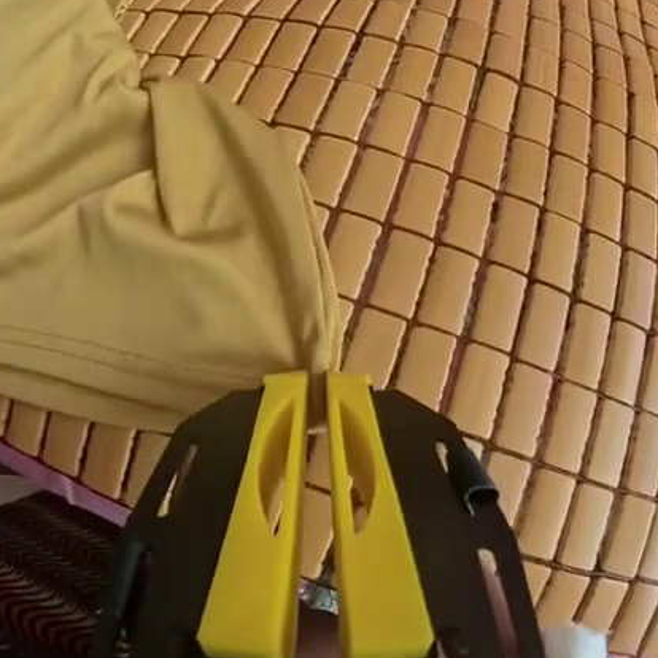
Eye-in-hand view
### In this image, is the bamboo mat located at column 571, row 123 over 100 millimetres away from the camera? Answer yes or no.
Yes.

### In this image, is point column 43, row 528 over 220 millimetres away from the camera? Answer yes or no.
Yes.

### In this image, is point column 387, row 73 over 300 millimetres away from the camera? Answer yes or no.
No.

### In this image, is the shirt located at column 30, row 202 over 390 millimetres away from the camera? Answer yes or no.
No.

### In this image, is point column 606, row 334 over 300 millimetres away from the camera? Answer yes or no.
No.

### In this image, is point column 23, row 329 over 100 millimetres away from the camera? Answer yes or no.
Yes.

